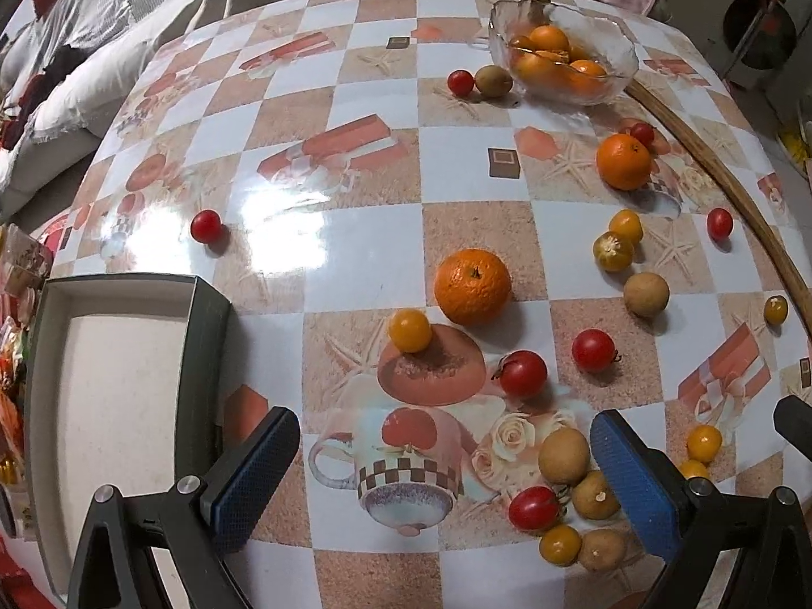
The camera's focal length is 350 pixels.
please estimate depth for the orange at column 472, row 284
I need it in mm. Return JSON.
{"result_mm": 153}
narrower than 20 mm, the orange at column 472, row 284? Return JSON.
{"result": false}
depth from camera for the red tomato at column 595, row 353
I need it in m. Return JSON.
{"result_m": 0.158}
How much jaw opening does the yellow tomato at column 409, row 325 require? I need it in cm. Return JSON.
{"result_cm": 2.0}
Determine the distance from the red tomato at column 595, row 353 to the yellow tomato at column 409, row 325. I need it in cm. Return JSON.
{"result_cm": 9.0}
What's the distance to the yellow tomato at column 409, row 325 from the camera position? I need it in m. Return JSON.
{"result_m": 0.159}
